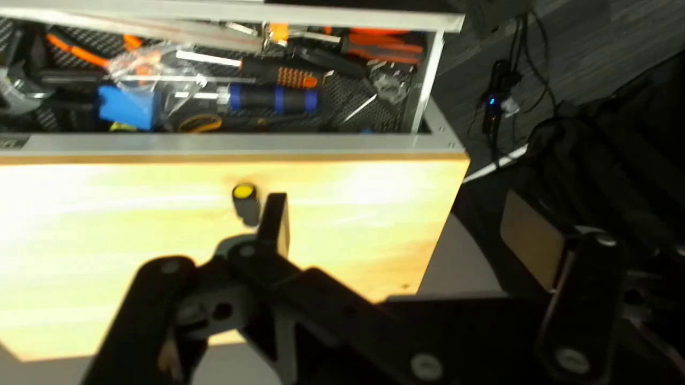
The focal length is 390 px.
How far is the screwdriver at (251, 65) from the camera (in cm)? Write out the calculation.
Physical size ≈ 18.6 cm
Endpoints: (178, 50), (323, 81)
Size in the image = √((323 - 178)² + (81 - 50)²) = 148 px
Distance from the camera = focal length · physical size / size in the image = 390 · 18.6 / 148 = 49.0 cm
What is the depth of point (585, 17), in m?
1.491
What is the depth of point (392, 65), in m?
0.546
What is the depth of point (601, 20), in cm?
150.6
